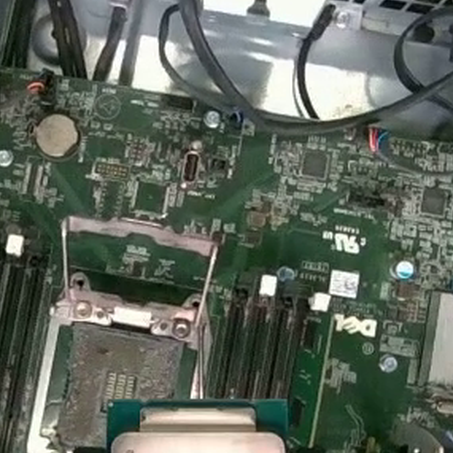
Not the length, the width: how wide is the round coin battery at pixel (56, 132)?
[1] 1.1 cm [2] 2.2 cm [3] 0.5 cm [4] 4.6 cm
[2] 2.2 cm
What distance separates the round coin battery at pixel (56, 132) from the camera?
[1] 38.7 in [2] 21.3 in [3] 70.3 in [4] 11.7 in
[4] 11.7 in
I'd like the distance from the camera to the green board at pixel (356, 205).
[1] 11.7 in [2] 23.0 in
[1] 11.7 in
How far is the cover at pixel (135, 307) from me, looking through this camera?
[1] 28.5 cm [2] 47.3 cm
[1] 28.5 cm
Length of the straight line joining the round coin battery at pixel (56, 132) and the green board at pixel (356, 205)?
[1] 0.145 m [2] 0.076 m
[1] 0.145 m
